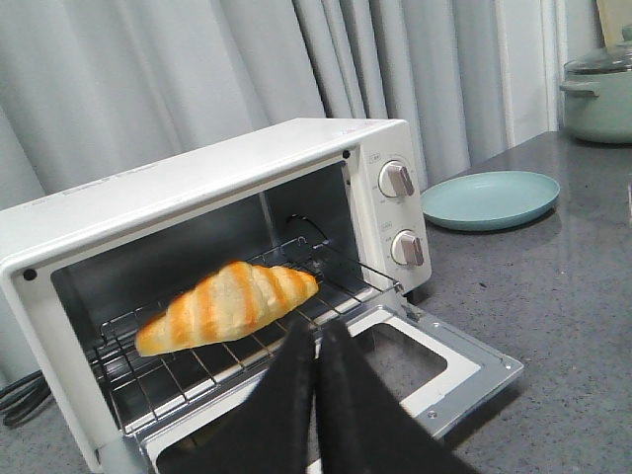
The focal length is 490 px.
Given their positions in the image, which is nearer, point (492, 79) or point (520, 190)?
point (520, 190)

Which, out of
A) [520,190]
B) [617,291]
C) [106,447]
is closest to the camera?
[106,447]

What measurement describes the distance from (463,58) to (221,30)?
48.1cm

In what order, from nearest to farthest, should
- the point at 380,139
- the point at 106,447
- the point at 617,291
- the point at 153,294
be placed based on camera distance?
the point at 106,447, the point at 380,139, the point at 617,291, the point at 153,294

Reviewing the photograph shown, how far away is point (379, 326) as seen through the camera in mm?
452

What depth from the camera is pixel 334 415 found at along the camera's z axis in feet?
0.252

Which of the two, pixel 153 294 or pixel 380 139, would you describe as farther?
pixel 153 294

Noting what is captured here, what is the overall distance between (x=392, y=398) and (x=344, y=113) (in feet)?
2.348

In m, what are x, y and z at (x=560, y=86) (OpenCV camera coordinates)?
(0.452, -0.243, 0.910)

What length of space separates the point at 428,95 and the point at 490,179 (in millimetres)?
199

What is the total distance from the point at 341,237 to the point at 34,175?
35.5 centimetres

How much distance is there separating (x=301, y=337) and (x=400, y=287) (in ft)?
1.103

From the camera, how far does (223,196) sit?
374 millimetres

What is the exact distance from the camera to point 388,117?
0.853m

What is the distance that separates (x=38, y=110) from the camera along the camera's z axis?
556 millimetres

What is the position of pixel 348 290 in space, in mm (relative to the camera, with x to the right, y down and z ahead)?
(32, 74, 493)

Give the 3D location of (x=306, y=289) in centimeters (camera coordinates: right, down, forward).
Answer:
(-0.8, 6.2, 41.4)

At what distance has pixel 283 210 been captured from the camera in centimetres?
58.2

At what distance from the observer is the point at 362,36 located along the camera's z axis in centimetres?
76.5

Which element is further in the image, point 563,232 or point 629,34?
point 629,34

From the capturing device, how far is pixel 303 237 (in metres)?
0.578

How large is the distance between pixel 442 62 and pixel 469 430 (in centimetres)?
67.0

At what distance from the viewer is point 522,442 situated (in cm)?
34.4
